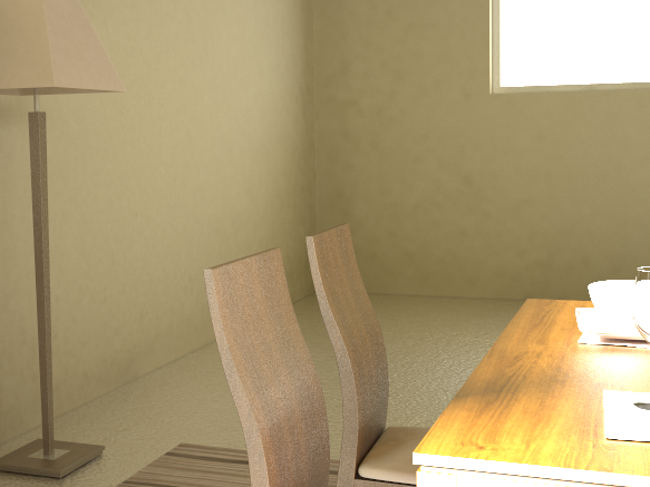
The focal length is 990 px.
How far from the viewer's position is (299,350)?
208 centimetres

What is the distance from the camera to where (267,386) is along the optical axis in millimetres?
1878

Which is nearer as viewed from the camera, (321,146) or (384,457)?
(384,457)

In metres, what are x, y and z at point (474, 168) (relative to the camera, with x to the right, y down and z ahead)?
(1.11, -0.56, 7.44)

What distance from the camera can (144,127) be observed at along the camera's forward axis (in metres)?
5.14

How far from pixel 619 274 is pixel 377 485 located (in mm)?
5253

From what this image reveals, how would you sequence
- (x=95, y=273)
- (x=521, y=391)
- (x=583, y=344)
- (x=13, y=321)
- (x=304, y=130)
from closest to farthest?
(x=521, y=391), (x=583, y=344), (x=13, y=321), (x=95, y=273), (x=304, y=130)

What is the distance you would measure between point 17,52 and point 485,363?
2.22 m

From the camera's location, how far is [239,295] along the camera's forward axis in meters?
1.88

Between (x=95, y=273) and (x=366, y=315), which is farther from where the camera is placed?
(x=95, y=273)

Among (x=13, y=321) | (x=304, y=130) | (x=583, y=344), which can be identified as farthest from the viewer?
(x=304, y=130)

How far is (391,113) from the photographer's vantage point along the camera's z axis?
7.59 meters

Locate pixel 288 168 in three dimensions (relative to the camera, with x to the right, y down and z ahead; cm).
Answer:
(-27, -55, 723)

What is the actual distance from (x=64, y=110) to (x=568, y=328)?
2804 mm

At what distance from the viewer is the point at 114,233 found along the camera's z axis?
192 inches

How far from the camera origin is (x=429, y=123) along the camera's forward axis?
24.6 feet

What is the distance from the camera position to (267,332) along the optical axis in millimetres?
1963

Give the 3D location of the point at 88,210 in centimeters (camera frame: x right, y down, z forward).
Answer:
(-112, -16, 464)

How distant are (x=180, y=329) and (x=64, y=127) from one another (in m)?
1.60

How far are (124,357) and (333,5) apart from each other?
3748 mm

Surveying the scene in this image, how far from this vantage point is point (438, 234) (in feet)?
24.9

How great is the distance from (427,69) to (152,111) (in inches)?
114
